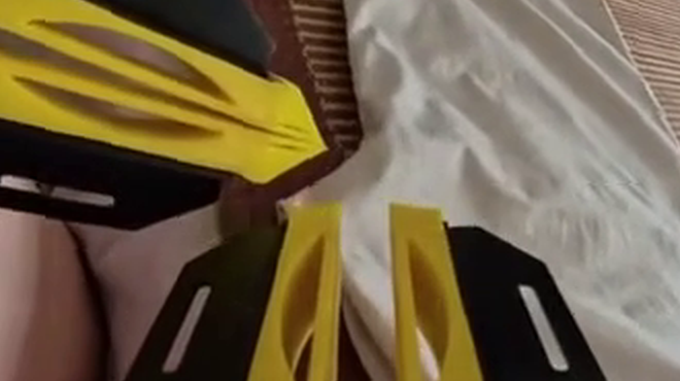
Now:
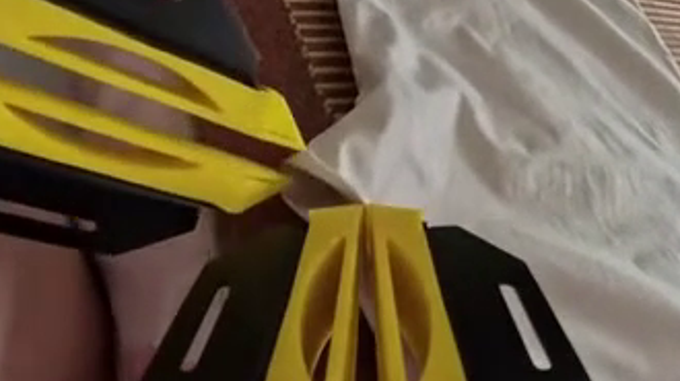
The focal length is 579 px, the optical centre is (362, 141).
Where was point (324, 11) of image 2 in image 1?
[335, 49]
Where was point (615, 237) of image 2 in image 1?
[605, 286]
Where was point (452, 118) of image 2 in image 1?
[455, 161]
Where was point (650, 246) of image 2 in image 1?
[638, 295]
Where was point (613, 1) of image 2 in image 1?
[609, 56]
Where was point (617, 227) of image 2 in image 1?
[607, 276]
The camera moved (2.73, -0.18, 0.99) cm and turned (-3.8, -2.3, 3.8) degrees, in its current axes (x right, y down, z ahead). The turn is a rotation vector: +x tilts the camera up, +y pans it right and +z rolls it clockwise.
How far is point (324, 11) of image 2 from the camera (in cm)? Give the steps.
Match in image 1: (335, 49)
Lens distortion: small
Without the rotation = (335, 49) rotated by (3.8, 2.3, -3.8) degrees = (351, 11)
Parallax in x = 351 − 324 = 27 px
Pixels from centre = 351 − 362 = -11 px
Depth = (focal length × move right − pixels from centre × move ahead) ÷ parallax = (579 × 2.73 − (-11) × 0.99) ÷ 27 = (1580.67 − (-10.89)) ÷ 27 = 1591.56 ÷ 27 = 58.9 cm
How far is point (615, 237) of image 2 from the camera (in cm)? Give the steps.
Match in image 1: (605, 286)
Lens distortion: too large to triangulate
Depth by eye ≈ 52.6 cm
